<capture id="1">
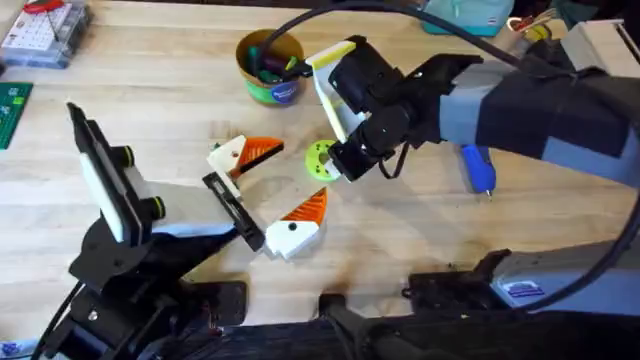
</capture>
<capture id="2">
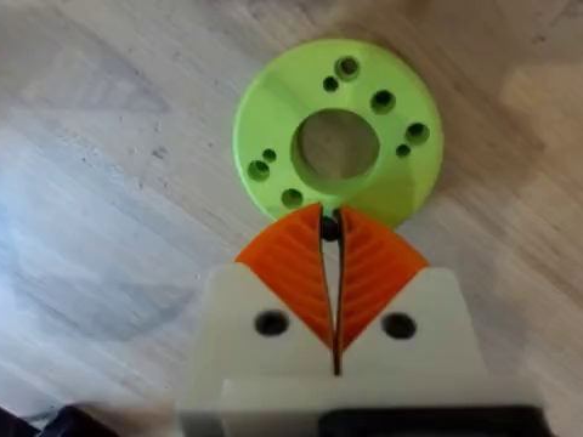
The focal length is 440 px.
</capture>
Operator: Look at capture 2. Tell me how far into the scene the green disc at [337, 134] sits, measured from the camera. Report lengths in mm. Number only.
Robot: 205
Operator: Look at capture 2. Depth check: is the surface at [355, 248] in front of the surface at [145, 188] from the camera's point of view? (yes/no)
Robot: Yes
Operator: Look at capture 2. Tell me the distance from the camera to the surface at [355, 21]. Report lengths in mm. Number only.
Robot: 186
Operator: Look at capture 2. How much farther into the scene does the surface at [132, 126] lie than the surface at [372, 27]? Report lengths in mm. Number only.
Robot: 38
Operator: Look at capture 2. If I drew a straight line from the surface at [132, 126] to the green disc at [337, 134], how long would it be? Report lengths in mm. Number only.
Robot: 101
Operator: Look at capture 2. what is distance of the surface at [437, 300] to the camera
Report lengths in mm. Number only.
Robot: 126
